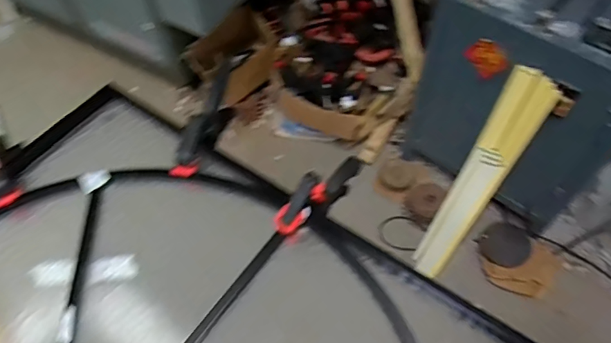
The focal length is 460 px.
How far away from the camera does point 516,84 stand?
1.089m

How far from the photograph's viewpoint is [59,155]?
729 millimetres

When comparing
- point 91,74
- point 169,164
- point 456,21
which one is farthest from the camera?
point 91,74

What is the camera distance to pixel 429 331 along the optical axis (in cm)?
57.6

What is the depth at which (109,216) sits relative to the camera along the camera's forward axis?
26.02 inches

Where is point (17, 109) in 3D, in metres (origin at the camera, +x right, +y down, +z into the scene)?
(-1.235, -0.266, 1.987)

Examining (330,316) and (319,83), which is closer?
(330,316)

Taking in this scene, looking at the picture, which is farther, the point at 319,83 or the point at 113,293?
the point at 319,83

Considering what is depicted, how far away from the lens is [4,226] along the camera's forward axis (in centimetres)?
66.2

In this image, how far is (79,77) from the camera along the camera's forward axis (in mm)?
2067

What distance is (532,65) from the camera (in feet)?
3.459

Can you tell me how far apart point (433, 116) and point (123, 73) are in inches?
53.14

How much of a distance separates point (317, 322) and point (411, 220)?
100.1 centimetres

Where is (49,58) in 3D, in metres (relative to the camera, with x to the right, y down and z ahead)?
(-1.162, -0.512, 2.100)

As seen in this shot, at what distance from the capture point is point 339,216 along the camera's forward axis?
57.95 inches

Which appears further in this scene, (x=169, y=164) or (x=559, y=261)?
(x=559, y=261)

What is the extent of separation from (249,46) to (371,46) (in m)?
0.471

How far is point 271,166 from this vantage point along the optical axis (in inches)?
67.54

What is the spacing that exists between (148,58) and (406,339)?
1586 mm

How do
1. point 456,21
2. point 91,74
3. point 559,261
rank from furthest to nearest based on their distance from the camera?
point 91,74
point 559,261
point 456,21

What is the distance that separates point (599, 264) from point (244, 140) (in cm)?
127.0

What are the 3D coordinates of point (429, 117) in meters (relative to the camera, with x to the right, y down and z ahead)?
(0.403, -0.174, 1.501)

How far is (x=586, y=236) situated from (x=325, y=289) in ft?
4.232
